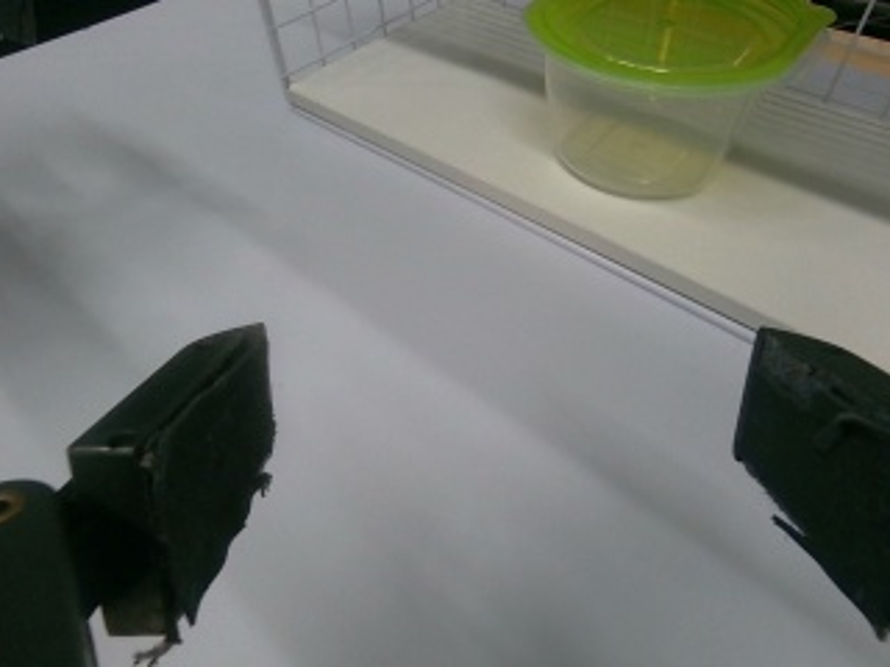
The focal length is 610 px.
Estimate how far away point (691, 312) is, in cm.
23.6
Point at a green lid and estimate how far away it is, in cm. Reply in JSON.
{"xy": [654, 43], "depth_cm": 23.6}
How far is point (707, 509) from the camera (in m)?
0.184
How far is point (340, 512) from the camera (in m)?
0.189
